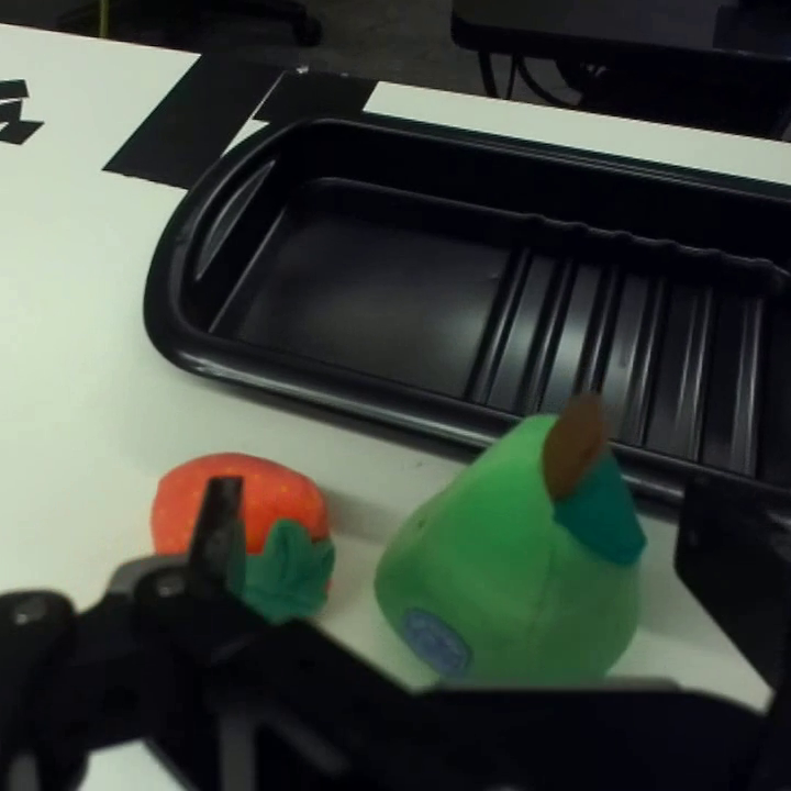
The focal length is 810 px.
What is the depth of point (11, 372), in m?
0.301
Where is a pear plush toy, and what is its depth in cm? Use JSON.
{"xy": [505, 569], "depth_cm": 17.1}
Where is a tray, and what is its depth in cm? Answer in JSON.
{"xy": [418, 276], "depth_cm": 31.6}
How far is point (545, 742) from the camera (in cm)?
8.5
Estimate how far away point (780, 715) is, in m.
0.080
